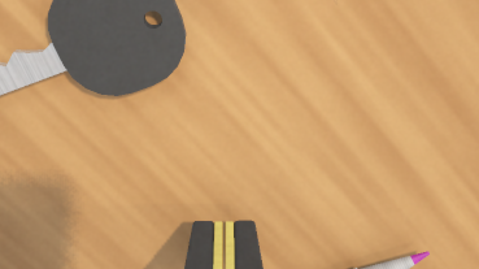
how far is the key near 90,40 off the gripper centerline, left or right in mm?
It's 28mm to the left.
What side-to-side motion aligns the claw with point 395,53 in mm?
Close to 39mm to the right.
Along the approach direction, how far is the key near 90,40 past the fingertips in mm?
Close to 6mm.
